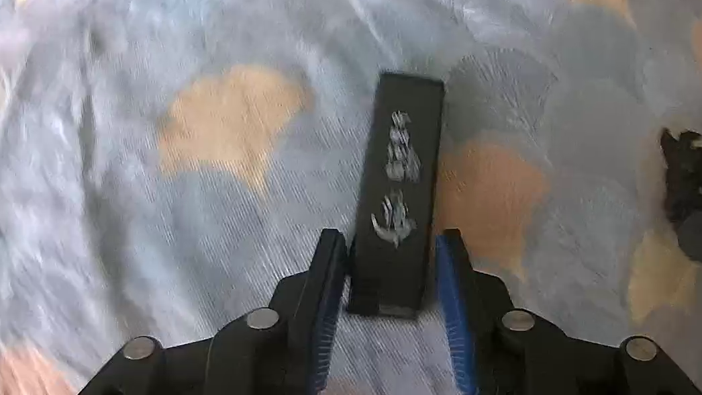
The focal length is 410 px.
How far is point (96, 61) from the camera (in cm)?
13.7
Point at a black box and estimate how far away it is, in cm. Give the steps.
Location: (397, 198)
Endpoints: (386, 318), (405, 73)
Size in the image = sqrt((405 - 386)^2 + (318 - 73)^2) = 246 px
Real size: about 8.1 cm
Depth = focal length * real size / size in the image = 410 * 8.1 / 246 = 13.5 cm
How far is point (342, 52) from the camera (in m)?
0.152
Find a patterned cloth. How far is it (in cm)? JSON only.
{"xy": [124, 64], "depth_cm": 13.8}
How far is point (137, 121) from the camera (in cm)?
13.1
